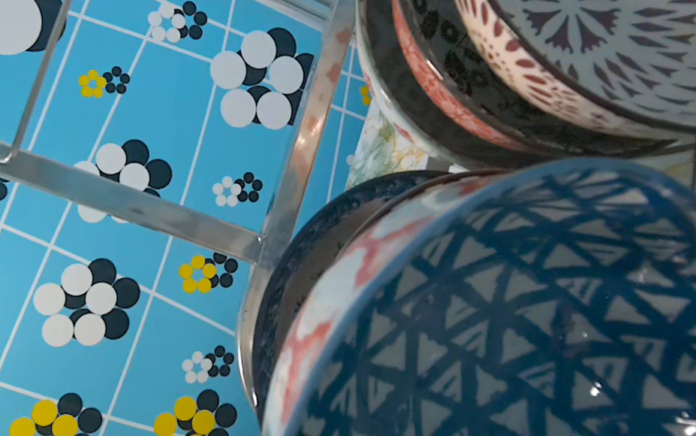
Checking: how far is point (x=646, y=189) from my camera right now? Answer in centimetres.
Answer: 12.1 cm.
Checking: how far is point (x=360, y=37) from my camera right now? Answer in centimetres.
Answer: 18.2 cm.
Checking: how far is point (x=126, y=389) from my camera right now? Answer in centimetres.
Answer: 59.7 cm.
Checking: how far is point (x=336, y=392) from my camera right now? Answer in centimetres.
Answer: 13.1 cm.
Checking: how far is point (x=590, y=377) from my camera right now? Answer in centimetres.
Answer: 15.4 cm.
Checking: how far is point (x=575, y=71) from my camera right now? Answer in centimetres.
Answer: 17.7 cm.
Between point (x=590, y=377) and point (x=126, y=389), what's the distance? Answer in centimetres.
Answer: The distance is about 57.9 cm.
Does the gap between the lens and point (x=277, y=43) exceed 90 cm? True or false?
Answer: False.
